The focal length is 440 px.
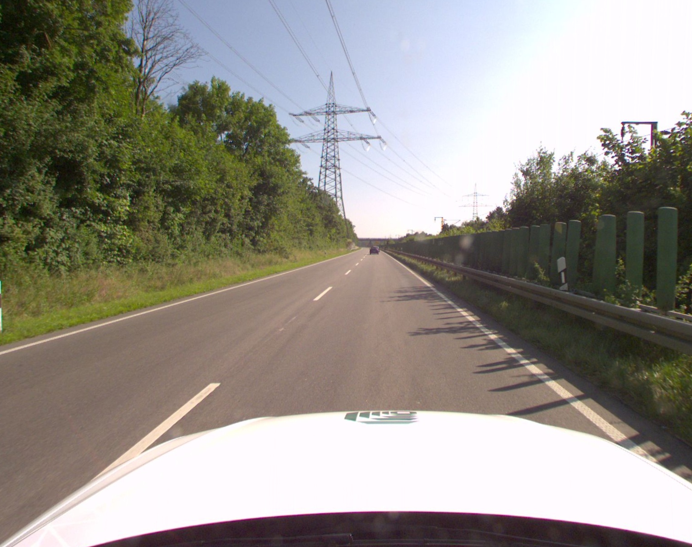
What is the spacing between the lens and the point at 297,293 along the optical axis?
48.0ft

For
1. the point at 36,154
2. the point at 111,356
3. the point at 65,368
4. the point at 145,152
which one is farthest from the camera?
the point at 145,152

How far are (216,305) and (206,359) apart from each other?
6011mm

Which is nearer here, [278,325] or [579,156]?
[278,325]

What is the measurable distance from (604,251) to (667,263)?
1.35 m

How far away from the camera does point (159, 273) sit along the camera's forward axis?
63.2ft

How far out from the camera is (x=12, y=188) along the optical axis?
41.0 ft

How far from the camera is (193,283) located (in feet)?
64.1

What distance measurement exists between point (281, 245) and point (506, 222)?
28166 millimetres

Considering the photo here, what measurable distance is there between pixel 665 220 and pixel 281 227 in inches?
1669

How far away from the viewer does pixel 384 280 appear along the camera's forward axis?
19582 mm

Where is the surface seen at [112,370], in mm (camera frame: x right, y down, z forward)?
(-2908, 1187, 5879)

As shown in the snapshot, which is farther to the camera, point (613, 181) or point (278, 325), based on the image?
point (613, 181)

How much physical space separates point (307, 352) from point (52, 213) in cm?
1173

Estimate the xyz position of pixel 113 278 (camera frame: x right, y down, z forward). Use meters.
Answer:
(-7.56, 0.12, 15.09)

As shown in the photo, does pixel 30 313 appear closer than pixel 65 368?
No

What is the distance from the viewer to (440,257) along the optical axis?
76.7 ft

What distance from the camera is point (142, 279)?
15.8 meters

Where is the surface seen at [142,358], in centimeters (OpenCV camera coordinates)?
(-279, 115, 642)

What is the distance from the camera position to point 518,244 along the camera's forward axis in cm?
1038

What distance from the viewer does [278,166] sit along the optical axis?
126ft

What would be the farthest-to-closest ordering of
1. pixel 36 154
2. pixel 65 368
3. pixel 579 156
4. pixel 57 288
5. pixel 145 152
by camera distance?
pixel 145 152 > pixel 579 156 > pixel 36 154 > pixel 57 288 > pixel 65 368

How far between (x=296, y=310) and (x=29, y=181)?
8918 mm
